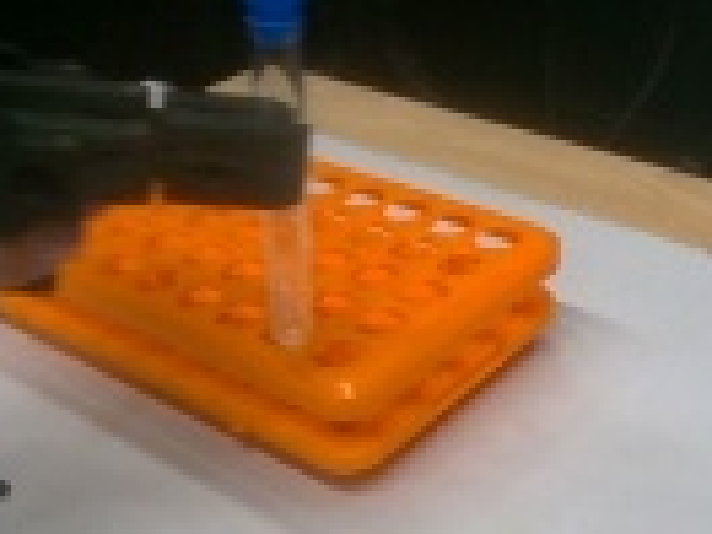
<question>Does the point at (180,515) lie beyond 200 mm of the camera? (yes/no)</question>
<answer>Yes.</answer>
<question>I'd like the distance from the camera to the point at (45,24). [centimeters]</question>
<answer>About 144.1 cm.</answer>
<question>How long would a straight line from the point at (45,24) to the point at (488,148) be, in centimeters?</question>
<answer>About 91.1 cm.</answer>
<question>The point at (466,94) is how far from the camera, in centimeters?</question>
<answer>About 191.4 cm.</answer>
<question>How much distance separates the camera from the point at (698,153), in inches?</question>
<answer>About 69.5 in.</answer>
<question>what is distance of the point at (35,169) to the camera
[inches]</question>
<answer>About 11.7 in.</answer>
